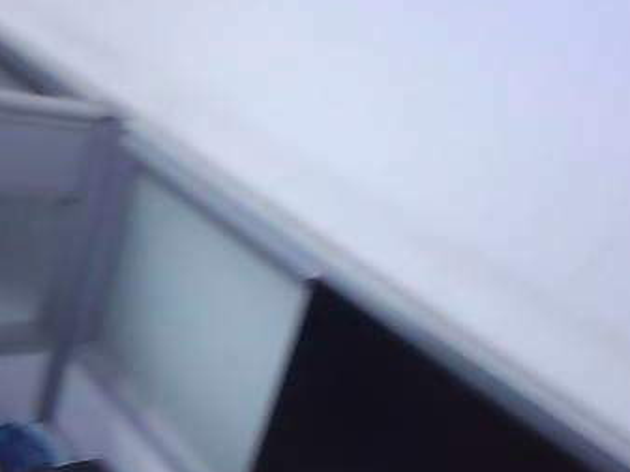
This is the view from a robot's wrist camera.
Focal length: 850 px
Question: Can you tell how far the spot at <242, 208> is from the camera? Roughly is fine.
Answer: 83 cm.

Question: Check whether the spot at <113, 206> lies at a greater depth than the spot at <224, 439>. Write 1 for yes and 0 for no.
Answer: 1

Question: Tell me the distance between the camera and the spot at <164, 141>. Roughly is fine.
Answer: 95 cm.

Question: Figure out whether the spot at <351, 45> or the spot at <186, 47> is nearer the camera.
Answer: The spot at <351, 45>.

Question: Is the spot at <621, 79> more than 140 cm from where the picture was taken? Write 1 for yes and 0 for no.
Answer: 0

